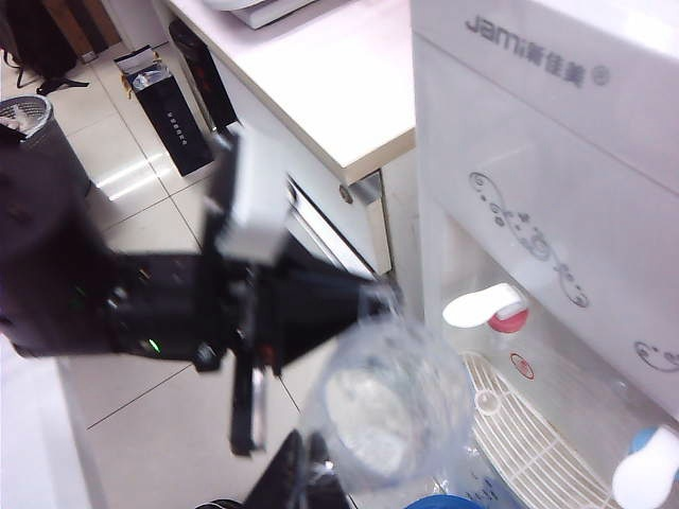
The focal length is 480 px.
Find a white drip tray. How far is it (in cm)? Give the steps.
Location: (541, 467)
Opposite edges: (497, 471), (548, 424)
Size in the image = √((548 − 497)² + (471 − 424)²) = 69 px
Real size ≈ 6.2 cm
Distance from the camera = focal length × real size ÷ size in the image = 480 × 6.2 ÷ 69 = 43.1 cm
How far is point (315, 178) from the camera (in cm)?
59.9
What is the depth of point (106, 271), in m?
0.243
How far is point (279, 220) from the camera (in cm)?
19.3
